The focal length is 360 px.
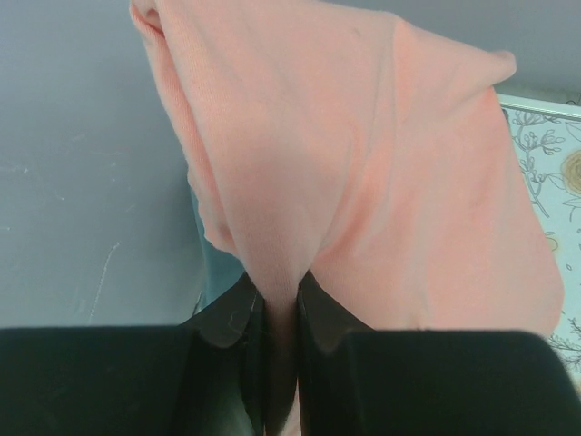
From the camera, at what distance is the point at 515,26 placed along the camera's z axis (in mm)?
242

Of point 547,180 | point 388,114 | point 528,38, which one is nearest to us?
point 388,114

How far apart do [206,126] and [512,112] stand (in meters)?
0.300

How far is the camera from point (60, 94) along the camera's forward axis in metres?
0.196

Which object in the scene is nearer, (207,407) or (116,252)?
(207,407)

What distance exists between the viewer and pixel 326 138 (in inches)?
5.76

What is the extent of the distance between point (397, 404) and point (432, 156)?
0.197 m

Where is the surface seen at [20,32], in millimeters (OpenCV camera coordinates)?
(-127, -91, 170)

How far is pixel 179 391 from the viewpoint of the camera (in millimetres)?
36

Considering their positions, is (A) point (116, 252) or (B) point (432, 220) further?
(A) point (116, 252)

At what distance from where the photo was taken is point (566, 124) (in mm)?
285

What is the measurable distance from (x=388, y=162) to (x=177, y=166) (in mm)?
193

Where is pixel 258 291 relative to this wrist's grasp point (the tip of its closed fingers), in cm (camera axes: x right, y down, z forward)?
(-0.6, 0.2, -4.7)

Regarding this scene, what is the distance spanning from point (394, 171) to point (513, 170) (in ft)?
0.287

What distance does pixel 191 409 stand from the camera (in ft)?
0.135

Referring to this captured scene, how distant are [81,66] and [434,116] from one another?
204mm

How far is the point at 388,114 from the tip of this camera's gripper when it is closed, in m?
0.096

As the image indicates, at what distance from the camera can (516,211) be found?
0.213 meters

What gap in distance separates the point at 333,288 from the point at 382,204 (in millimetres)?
48

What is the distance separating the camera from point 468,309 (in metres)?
0.203

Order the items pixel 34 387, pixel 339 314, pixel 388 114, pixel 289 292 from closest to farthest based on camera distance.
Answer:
pixel 34 387 < pixel 339 314 < pixel 289 292 < pixel 388 114

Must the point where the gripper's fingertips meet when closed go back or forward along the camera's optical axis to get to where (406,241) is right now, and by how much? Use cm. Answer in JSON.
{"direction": "forward", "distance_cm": 4.0}

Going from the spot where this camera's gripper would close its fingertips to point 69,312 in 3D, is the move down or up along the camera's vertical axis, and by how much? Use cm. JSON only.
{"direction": "down", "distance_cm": 4.5}

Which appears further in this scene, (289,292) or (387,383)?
(289,292)

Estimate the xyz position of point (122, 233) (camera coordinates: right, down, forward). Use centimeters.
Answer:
(-12.2, 1.0, 26.9)

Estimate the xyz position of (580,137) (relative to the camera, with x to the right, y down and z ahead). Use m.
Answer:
(0.237, -0.067, 0.281)

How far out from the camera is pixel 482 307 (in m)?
0.205
